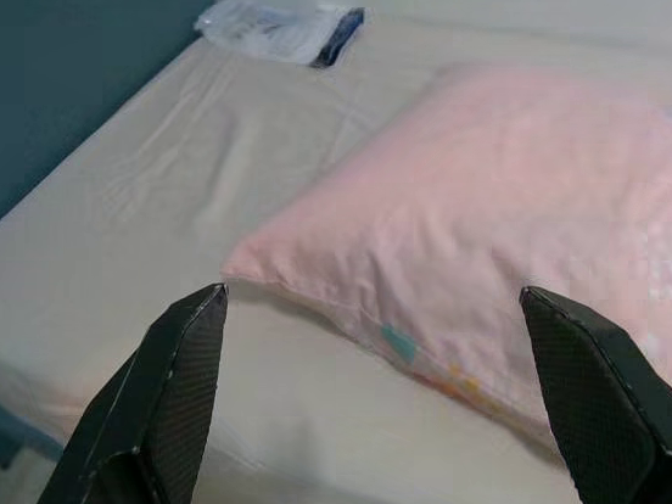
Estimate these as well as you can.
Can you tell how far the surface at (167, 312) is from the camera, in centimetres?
9.6
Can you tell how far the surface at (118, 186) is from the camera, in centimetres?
68.4
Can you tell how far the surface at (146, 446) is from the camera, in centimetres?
6.9
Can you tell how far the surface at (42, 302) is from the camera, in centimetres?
54.9
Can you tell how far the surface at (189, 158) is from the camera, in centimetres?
72.2
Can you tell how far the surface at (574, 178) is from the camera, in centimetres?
38.4
